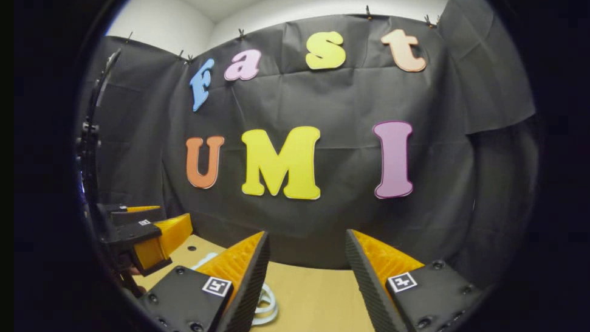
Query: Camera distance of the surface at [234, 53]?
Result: 1089 mm.
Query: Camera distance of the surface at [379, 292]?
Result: 72 mm.
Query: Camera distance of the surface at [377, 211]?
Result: 742 mm.
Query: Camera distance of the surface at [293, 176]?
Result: 861 mm.
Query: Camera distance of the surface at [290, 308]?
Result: 534 mm.
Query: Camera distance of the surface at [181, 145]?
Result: 1215 mm.
